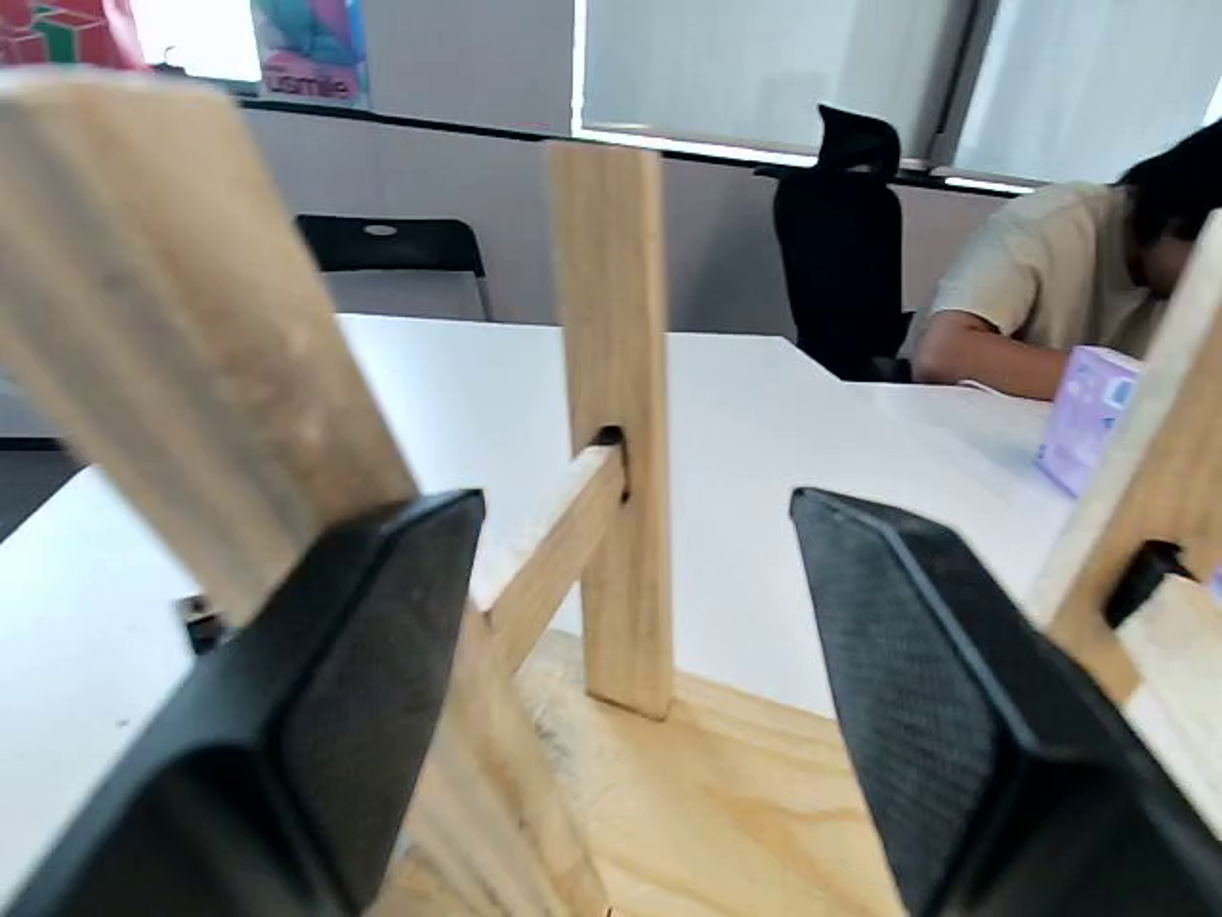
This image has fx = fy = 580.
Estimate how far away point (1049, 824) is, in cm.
5.2
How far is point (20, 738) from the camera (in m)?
0.23
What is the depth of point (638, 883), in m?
0.19
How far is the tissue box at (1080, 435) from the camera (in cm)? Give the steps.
Physical size ≈ 12.7 cm
Edge pixels: (1062, 486), (1111, 350)
Apparent size = √((1111 - 1062)² + (486 - 350)²) = 145 px
Distance = focal length · physical size / apparent size = 580 · 12.7 / 145 = 50.8 cm
